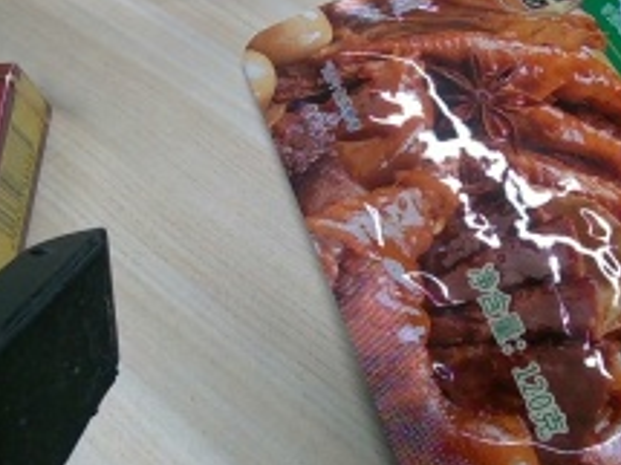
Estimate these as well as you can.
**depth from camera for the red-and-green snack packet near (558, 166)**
16.5 centimetres

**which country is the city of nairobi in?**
nairobi is in kenya.

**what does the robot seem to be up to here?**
it looks like it's reaching around a table with packaged items on it, maybe to pick one up.

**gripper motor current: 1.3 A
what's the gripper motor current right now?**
1.3 A

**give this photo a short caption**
glossy food packet on a pale wood-look table

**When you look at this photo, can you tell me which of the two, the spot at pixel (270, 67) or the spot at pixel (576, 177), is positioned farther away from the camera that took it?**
the spot at pixel (270, 67)

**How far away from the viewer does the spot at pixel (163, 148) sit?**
19.1 centimetres

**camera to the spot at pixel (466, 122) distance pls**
17.3 centimetres

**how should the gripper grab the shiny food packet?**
gently, by its edge

